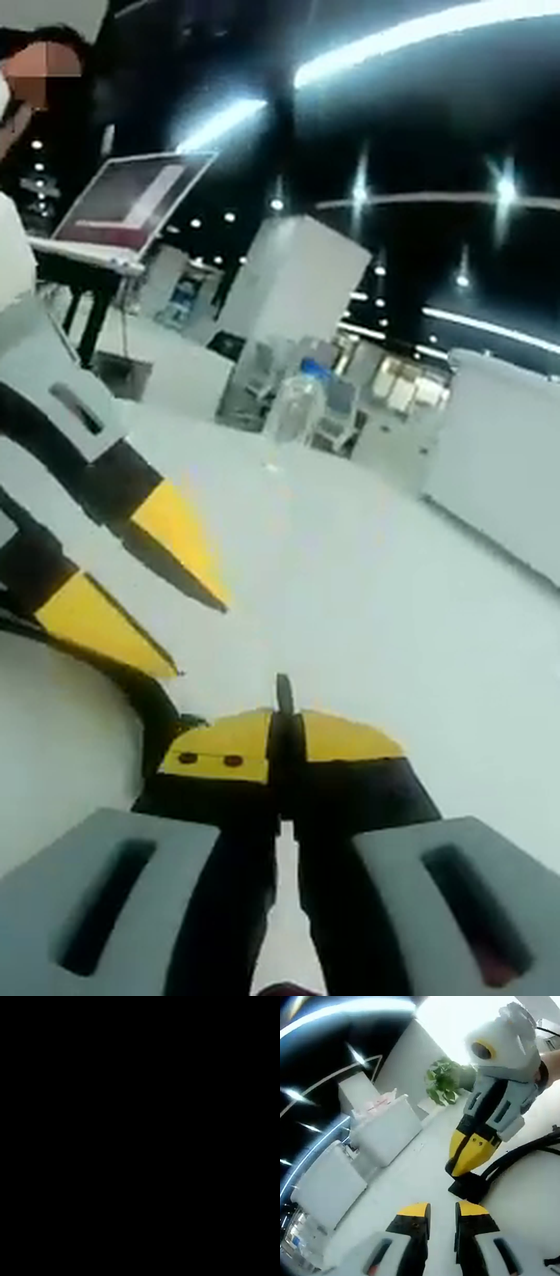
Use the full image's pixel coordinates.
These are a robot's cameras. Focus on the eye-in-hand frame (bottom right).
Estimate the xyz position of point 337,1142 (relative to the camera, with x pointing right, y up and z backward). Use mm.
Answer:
(-406, -30, -537)

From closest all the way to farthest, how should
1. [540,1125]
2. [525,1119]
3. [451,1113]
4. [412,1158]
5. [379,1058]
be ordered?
[540,1125] → [525,1119] → [412,1158] → [451,1113] → [379,1058]

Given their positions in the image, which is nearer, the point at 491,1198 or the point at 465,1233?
the point at 465,1233

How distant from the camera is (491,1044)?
78 mm

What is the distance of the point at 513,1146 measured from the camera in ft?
0.506

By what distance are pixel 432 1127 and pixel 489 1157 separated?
0.560 m

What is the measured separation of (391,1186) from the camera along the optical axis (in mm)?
368

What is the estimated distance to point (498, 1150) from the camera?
17.4cm

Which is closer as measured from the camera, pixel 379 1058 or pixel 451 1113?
pixel 451 1113

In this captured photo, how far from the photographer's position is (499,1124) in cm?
10.5

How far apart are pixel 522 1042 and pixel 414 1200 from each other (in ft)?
0.904

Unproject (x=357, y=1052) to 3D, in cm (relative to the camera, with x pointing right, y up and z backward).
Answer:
(-149.8, 181.3, -220.4)

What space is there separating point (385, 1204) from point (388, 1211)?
4.6 cm

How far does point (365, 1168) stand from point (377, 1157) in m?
0.281

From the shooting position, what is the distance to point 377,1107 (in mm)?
702

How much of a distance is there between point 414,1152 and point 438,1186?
289mm

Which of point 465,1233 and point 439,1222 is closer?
point 465,1233

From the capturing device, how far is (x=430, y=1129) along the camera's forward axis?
655 mm

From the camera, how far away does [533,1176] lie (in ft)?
0.298

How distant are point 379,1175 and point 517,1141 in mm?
610

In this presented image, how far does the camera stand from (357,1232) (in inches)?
10.22

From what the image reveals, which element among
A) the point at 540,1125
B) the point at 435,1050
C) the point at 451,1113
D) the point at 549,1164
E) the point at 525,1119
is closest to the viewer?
the point at 549,1164

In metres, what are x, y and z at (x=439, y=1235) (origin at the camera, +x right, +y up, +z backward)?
(0.017, -0.118, -0.119)
